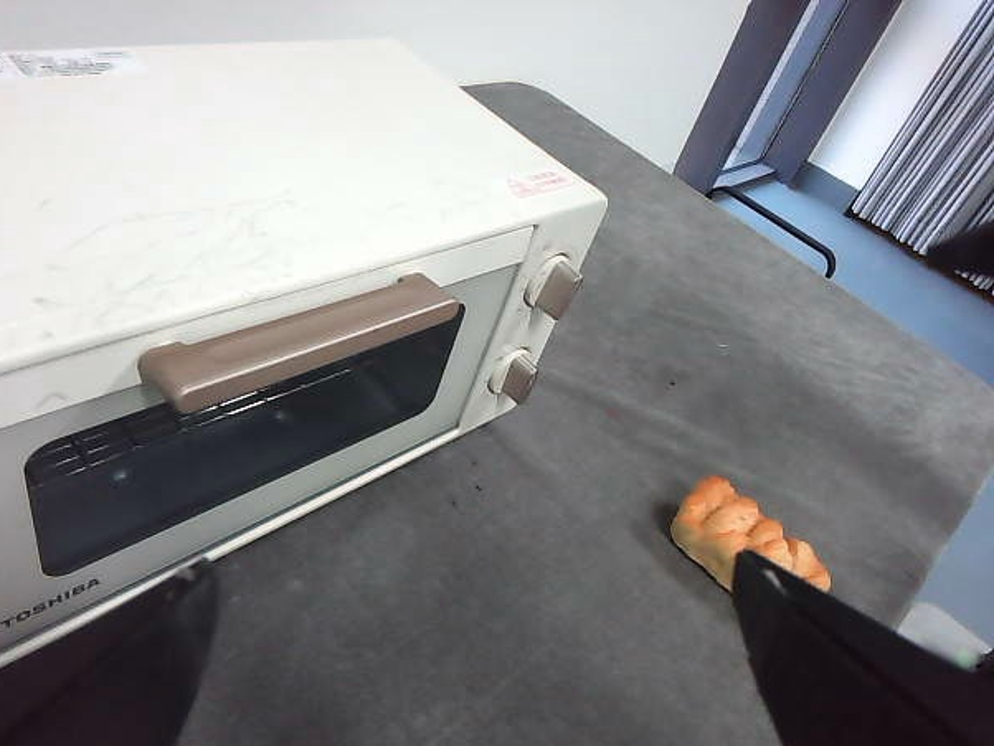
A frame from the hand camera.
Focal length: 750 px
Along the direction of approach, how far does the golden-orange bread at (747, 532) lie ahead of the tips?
Approx. 0.343 meters.

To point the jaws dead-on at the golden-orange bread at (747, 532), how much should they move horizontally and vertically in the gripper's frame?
Right by 0.182 meters / down by 0.195 meters.

